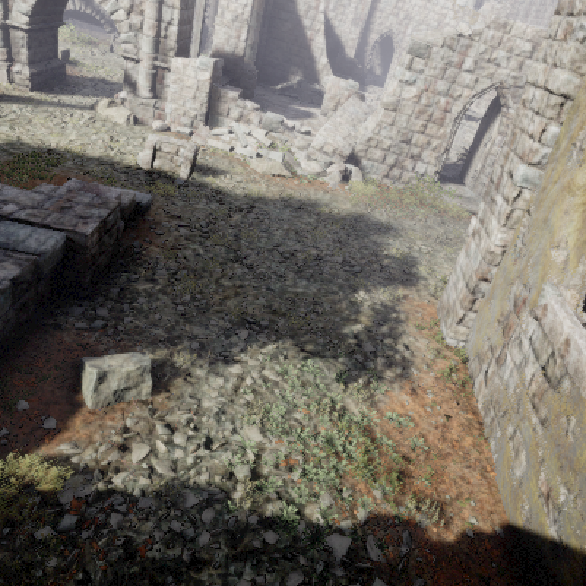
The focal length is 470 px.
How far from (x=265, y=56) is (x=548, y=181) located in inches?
839

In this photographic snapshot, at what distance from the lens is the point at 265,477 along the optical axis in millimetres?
5770

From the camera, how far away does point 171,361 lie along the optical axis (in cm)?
708

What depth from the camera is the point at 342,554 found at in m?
5.14

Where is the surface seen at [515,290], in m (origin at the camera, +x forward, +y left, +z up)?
(6.95, -3.49, 0.06)

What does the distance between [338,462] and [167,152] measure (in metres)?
9.94

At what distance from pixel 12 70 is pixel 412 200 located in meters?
13.7

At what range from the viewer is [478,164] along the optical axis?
16.4m

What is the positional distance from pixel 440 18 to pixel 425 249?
85.6 feet

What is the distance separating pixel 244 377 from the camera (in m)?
7.04

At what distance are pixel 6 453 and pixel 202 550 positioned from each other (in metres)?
2.30

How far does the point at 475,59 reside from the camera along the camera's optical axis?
13918 millimetres

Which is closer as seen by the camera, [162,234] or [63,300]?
[63,300]

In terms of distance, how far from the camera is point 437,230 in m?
13.8

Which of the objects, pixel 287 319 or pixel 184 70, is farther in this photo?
pixel 184 70

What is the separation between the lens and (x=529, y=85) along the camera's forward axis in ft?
23.1

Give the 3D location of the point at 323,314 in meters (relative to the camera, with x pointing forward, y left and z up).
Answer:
(8.70, -0.61, -0.36)

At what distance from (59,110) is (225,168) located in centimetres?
587

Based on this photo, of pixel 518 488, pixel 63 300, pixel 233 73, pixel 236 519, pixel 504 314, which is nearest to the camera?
pixel 236 519

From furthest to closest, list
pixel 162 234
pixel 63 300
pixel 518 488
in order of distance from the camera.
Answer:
1. pixel 162 234
2. pixel 63 300
3. pixel 518 488

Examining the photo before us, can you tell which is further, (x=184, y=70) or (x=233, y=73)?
(x=233, y=73)

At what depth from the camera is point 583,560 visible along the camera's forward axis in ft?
14.1

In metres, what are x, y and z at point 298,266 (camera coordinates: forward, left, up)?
(9.97, -0.18, 0.61)
